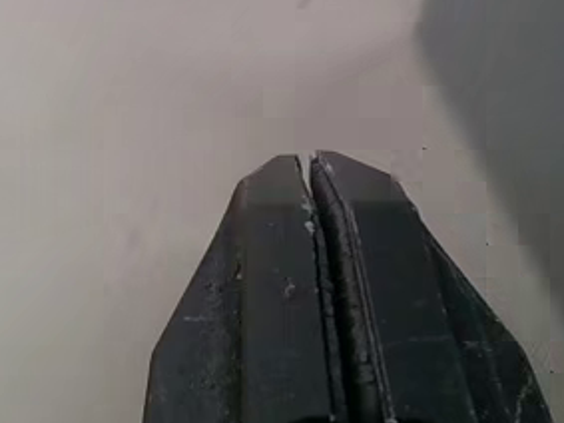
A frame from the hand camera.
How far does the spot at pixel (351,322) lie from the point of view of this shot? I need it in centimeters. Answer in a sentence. The distance from the camera to the spot at pixel (351,322) is 6.7 centimeters.
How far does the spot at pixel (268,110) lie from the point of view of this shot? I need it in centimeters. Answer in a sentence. In camera coordinates, the spot at pixel (268,110) has a depth of 12.5 centimeters.
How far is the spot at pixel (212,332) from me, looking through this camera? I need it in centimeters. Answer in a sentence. The estimated depth of the spot at pixel (212,332) from the camera is 6.9 centimeters.
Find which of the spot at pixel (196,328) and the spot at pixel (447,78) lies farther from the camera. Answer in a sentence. From the camera's viewpoint, the farther of the spot at pixel (196,328) and the spot at pixel (447,78) is the spot at pixel (447,78).
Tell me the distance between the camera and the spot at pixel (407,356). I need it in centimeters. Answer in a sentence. In camera coordinates, the spot at pixel (407,356) has a depth of 6.3 centimeters.
